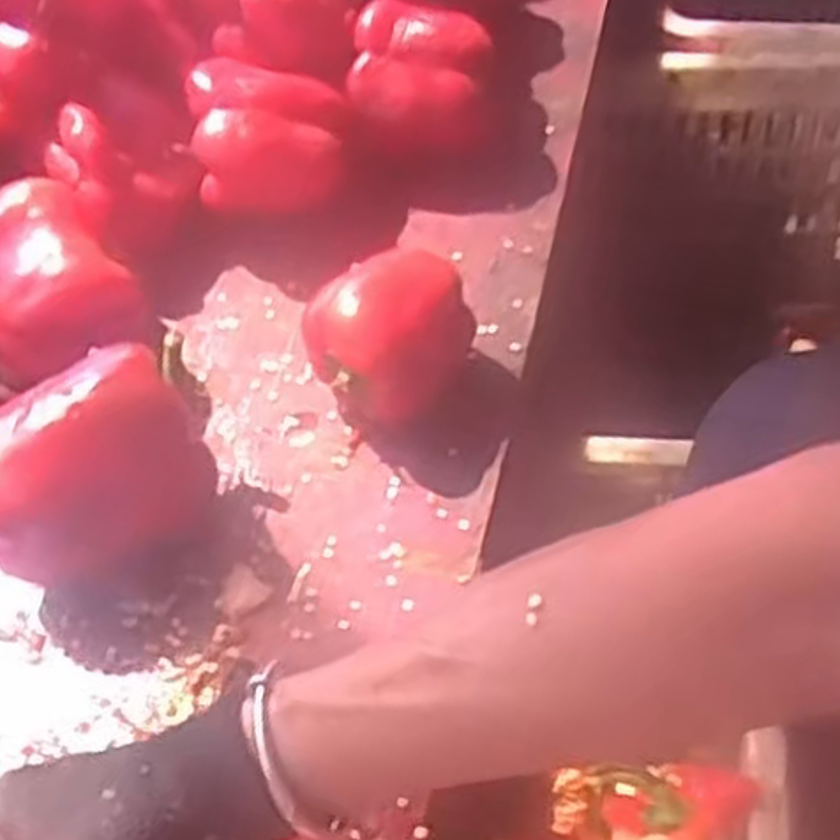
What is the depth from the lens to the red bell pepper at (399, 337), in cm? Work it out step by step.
Edge pixels: (389, 249), (388, 427)
Real size parallel to the image plane ≈ 8.4 cm
Size in pixels = √((389 - 388)² + (427 - 249)²) = 178 px
Focal length ≈ 1190 px
Depth = focal length · real size / size in pixels = 1190 · 8.4 / 178 = 56.2 cm
